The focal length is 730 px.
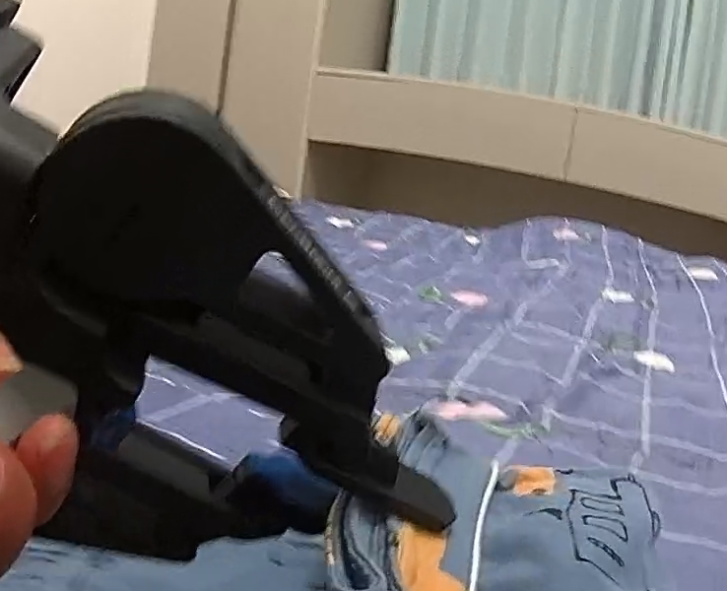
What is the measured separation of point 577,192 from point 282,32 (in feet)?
2.991

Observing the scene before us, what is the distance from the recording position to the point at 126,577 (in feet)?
0.811

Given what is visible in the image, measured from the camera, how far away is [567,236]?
1.198m

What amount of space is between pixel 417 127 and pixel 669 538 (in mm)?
1664

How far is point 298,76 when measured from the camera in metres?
1.963

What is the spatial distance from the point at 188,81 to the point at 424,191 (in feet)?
2.510

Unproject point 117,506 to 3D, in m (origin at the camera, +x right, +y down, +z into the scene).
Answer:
(-0.069, 0.056, 0.189)

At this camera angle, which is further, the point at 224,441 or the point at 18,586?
the point at 224,441

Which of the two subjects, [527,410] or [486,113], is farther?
[486,113]

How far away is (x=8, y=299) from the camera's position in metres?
0.141

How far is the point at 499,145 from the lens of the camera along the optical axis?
1833 mm

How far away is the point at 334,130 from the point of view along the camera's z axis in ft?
6.459

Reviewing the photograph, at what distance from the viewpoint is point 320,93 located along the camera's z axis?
1.962 meters

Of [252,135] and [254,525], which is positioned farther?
[252,135]

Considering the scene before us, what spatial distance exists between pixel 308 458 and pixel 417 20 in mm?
2320

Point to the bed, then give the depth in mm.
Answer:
[716, 390], 566 mm

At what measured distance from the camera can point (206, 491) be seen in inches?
7.64

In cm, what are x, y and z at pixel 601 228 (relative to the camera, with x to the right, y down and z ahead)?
(43.4, -13.7, 130.4)
